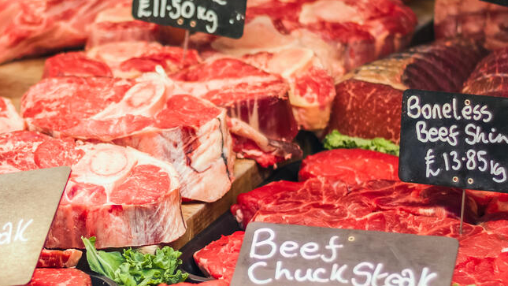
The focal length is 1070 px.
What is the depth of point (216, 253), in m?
2.936
